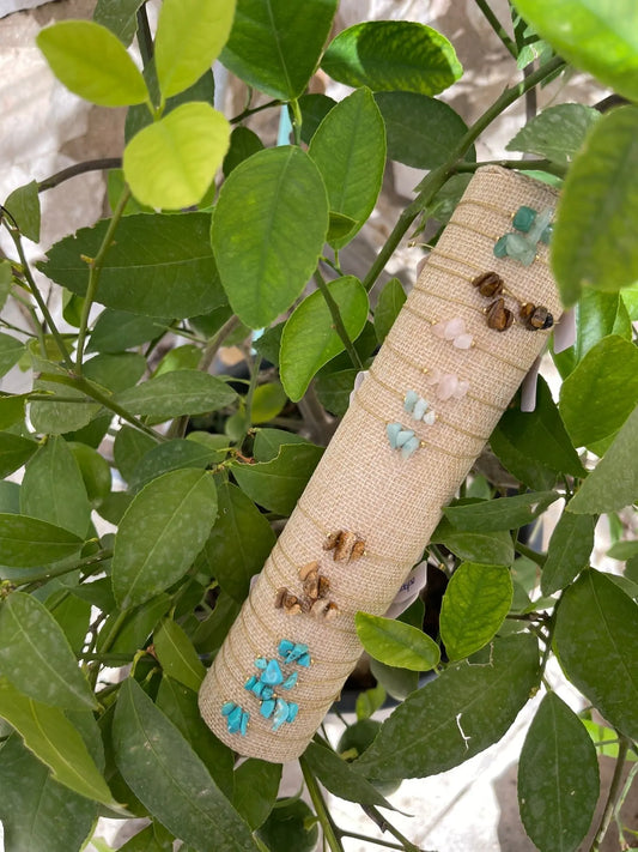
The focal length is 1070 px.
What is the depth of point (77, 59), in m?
0.345
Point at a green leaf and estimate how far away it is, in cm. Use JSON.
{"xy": [456, 713], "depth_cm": 51.3}
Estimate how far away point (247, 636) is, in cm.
53.7
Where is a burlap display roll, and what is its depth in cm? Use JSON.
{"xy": [382, 473], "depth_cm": 49.7}
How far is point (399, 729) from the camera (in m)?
0.510
